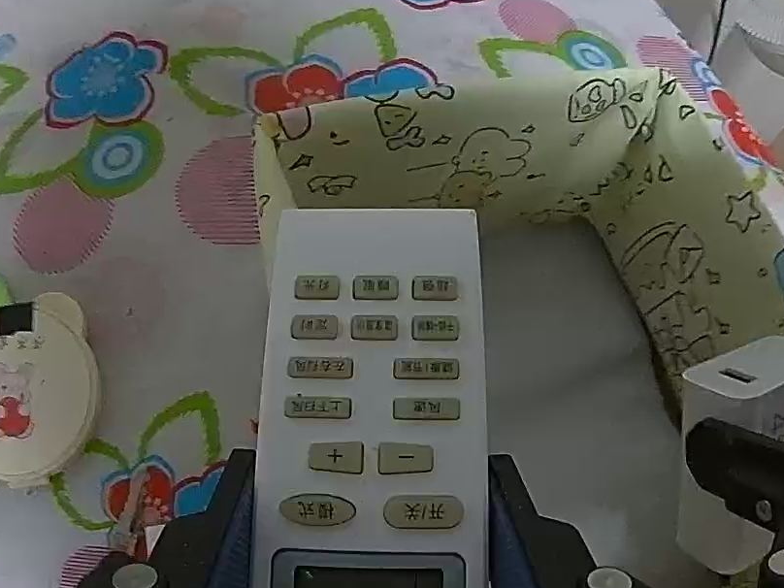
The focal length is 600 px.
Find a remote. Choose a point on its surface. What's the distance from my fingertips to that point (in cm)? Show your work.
Where the fingertips would meet: pixel (365, 467), depth ≈ 13.1 cm
Remote: pixel (373, 433), depth ≈ 10.9 cm
Ahead = object depth - fingertip depth = 10.9 - 13.1 = -2.2 cm
Right of the fingertips ≈ 0.2 cm
Down from the fingertips ≈ -1.2 cm
Total distance = √(ahead² + right² + down²) = √((-2.2)² + 0.2² + (-1.2)²) = 2.5 cm
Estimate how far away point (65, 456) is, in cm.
20.8
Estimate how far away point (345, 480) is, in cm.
10.6
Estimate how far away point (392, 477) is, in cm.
10.6
